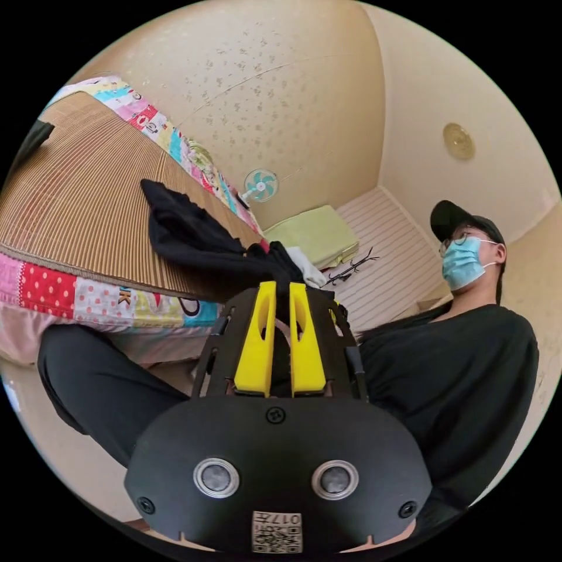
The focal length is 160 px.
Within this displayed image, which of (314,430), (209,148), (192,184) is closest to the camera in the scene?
(314,430)

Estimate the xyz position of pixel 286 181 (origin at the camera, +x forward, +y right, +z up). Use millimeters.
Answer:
(2087, 43, 1478)

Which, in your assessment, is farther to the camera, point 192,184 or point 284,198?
point 284,198

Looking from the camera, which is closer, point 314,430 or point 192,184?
point 314,430

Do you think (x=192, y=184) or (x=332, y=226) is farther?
(x=332, y=226)

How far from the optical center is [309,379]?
6.4 centimetres

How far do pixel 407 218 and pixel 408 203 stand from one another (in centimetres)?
35.4

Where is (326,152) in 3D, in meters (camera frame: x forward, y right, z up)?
(1.878, 0.615, 1.915)

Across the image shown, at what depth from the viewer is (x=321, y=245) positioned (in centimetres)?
262.3

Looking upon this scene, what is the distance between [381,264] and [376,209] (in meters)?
1.26

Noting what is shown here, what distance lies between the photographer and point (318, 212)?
9.022 feet

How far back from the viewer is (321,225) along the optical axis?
2688 millimetres

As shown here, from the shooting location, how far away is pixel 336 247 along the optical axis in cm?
259.4

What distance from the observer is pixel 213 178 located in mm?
1255

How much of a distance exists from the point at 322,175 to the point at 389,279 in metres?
2.17

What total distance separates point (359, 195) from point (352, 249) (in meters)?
1.43

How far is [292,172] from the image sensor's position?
2.00 metres

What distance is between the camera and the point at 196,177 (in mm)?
922

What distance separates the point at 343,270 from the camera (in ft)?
9.64

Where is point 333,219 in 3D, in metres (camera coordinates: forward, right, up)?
(2.712, 0.879, 1.174)

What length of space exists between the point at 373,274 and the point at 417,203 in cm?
178.8

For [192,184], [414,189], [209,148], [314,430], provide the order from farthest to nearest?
[414,189]
[209,148]
[192,184]
[314,430]

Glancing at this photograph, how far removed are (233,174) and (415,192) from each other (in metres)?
3.25
